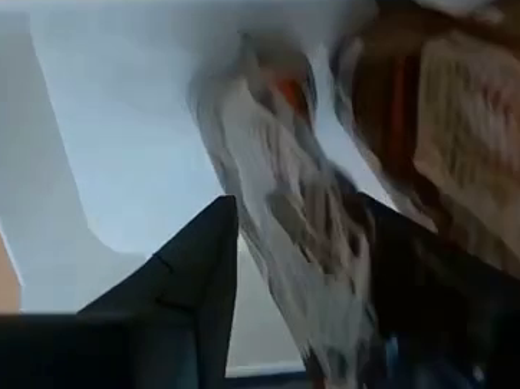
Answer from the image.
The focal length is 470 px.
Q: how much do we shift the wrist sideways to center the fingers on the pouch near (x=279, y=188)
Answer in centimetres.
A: left: 0.2 cm
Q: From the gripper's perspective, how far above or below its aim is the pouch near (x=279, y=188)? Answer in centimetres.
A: up: 0.9 cm
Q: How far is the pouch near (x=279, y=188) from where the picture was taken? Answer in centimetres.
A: around 10.1 cm
